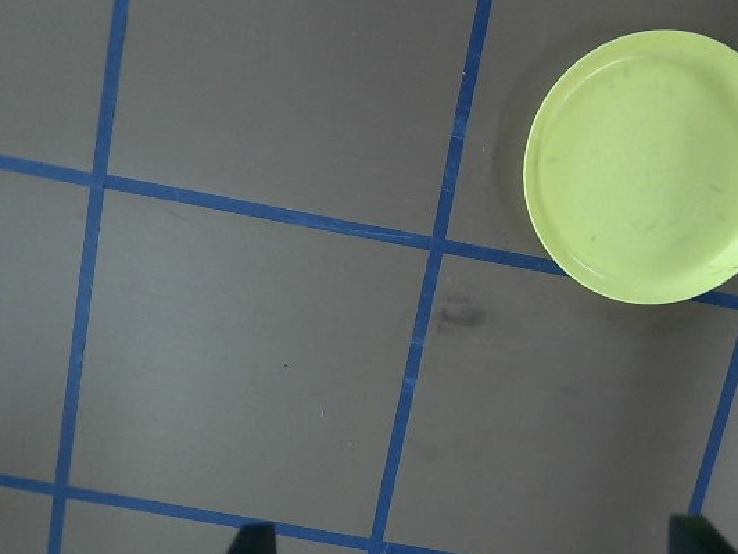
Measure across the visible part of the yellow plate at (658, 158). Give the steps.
True size ≈ 18.5 cm
Edge pixels: (656, 31), (656, 303)
Apparent size = 303 - 31 = 272 px
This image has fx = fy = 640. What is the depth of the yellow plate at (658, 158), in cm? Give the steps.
Distance from the camera = focal length * true size / apparent size = 640 * 18.5 / 272 = 43.5 cm
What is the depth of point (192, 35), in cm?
43.9
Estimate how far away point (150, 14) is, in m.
0.44
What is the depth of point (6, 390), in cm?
47.7
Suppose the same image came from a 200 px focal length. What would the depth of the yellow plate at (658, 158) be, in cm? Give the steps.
Distance from the camera = focal length * true size / apparent size = 200 * 18.5 / 272 = 13.6 cm
